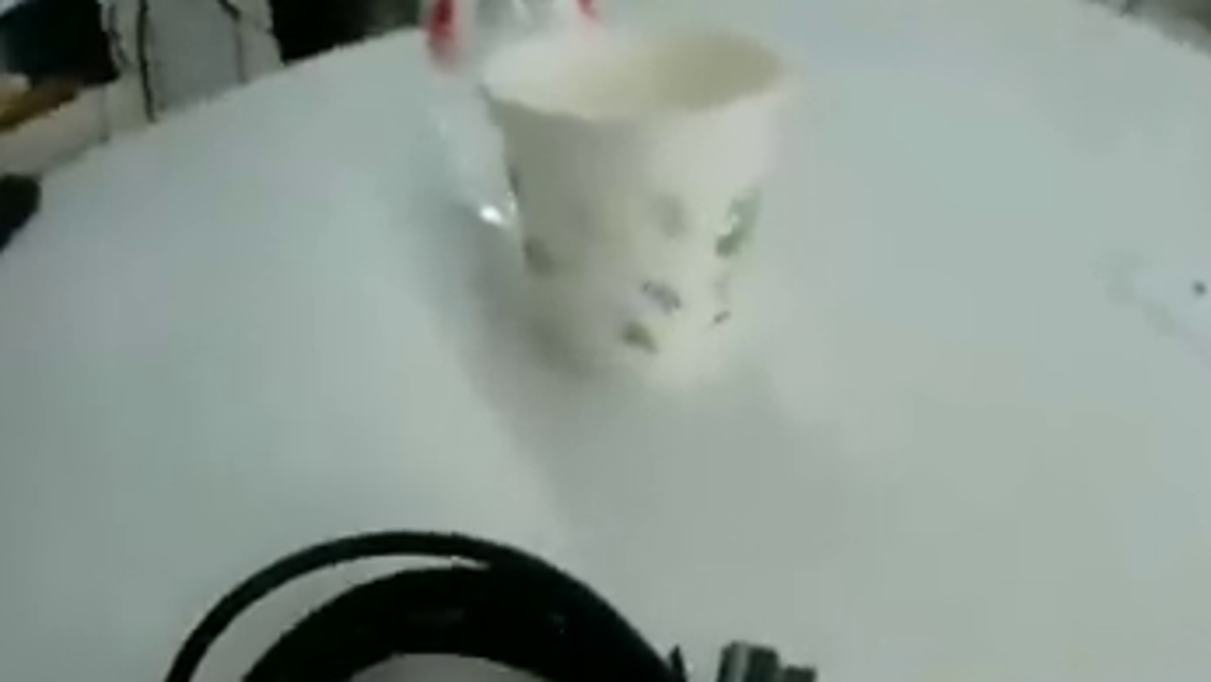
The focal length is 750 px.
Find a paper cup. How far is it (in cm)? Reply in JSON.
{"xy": [642, 131], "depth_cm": 14.2}
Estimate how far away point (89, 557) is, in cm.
15.3
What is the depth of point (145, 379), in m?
0.200
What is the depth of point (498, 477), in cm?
17.6
